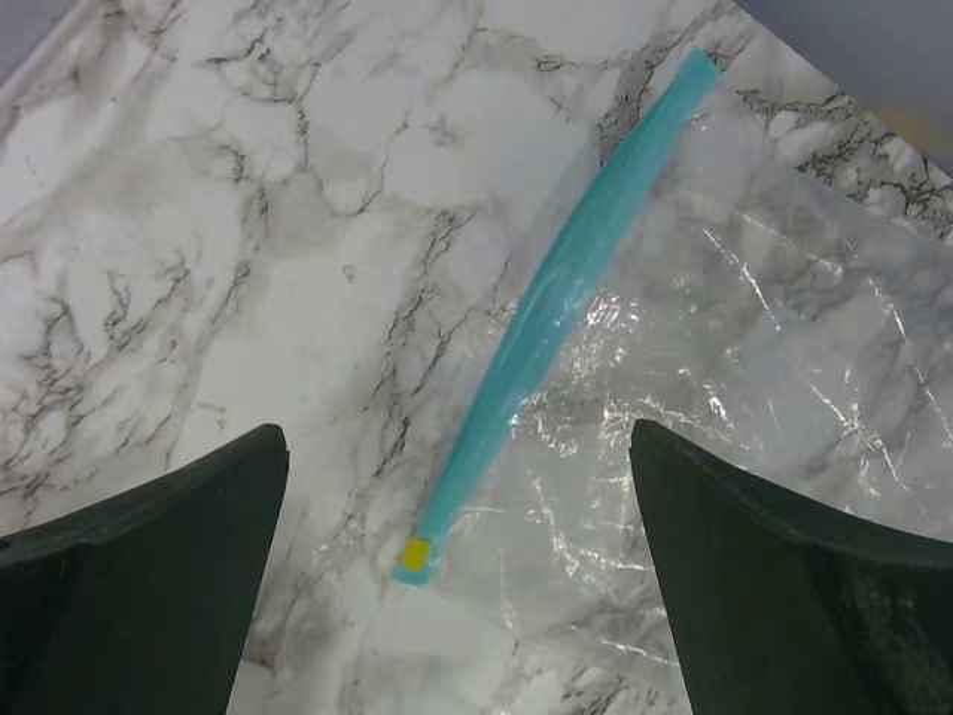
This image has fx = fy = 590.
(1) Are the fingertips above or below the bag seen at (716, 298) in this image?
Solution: below
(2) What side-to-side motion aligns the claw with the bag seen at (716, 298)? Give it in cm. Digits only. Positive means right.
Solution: 12.0
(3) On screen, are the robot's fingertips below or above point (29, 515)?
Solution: above
